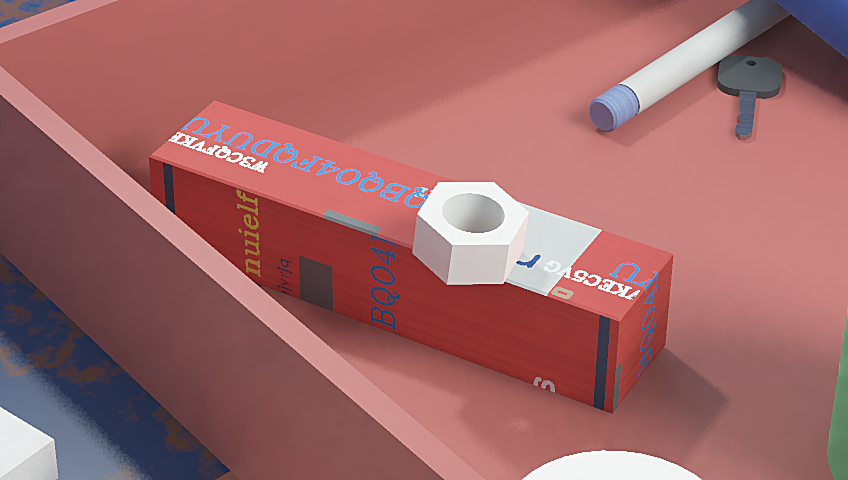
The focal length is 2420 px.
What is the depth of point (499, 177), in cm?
90.3
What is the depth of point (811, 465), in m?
0.777
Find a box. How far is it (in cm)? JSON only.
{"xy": [368, 271], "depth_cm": 81.8}
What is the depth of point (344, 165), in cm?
83.8
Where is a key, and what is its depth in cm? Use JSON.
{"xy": [748, 86], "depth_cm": 94.9}
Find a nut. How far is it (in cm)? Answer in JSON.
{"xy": [470, 233], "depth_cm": 77.7}
